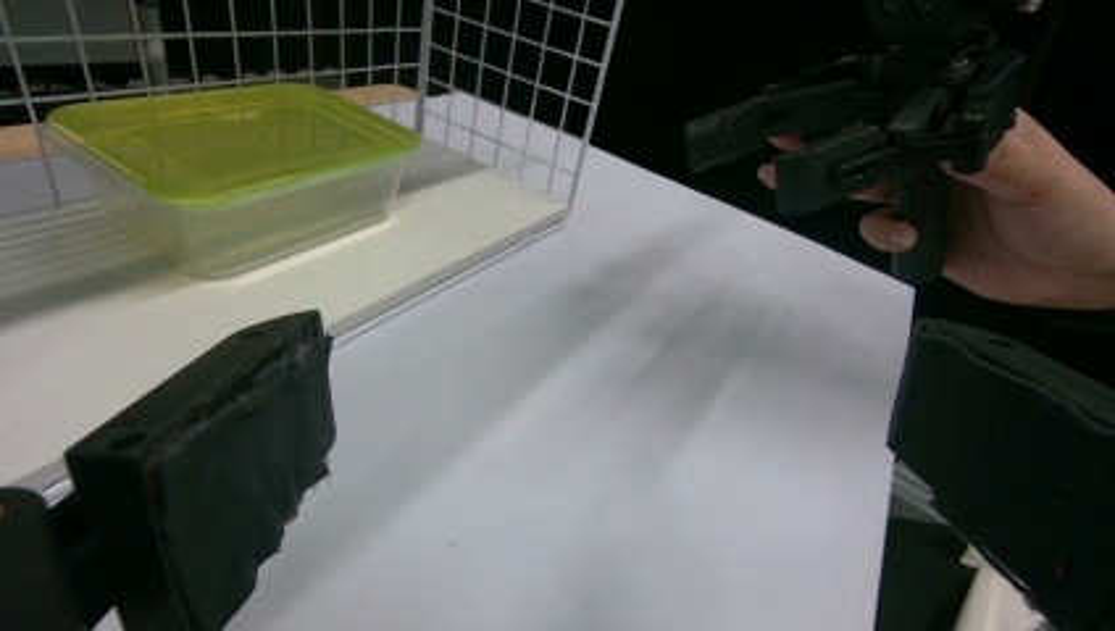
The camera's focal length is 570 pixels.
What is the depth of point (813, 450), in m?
0.290
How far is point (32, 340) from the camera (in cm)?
21.7
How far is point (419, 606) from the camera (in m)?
0.185
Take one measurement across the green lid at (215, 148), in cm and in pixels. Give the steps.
True span ~ 14.6 cm
Edge pixels: (102, 160), (406, 128)
Apparent span = sqrt((406 - 102)**2 + (160 - 128)**2) = 306 px
